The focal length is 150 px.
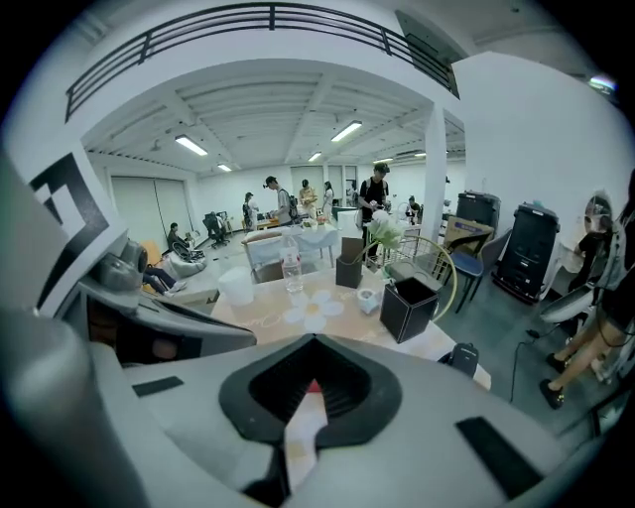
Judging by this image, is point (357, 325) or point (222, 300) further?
point (222, 300)

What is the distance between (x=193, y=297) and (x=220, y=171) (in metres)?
4.443

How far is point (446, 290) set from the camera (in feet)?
4.815

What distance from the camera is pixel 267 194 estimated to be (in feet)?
15.481

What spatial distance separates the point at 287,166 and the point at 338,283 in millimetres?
5319

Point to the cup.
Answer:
(369, 297)

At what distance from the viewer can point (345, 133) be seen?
256.9 centimetres

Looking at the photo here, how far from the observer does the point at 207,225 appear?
363.4 cm

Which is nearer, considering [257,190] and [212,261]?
[212,261]

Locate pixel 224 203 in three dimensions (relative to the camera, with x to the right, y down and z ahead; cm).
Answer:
(-316.7, -184.6, 446.6)

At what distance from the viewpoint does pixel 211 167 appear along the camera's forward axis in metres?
3.768

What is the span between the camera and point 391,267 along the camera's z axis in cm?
69.4

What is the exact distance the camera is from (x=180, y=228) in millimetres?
3491

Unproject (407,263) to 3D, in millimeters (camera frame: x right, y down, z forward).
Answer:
(456, 28, 694)

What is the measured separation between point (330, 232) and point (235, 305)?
175.2 cm

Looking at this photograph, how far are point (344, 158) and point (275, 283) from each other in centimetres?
559.1

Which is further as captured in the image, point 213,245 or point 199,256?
point 213,245

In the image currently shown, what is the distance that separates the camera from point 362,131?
9.832 ft
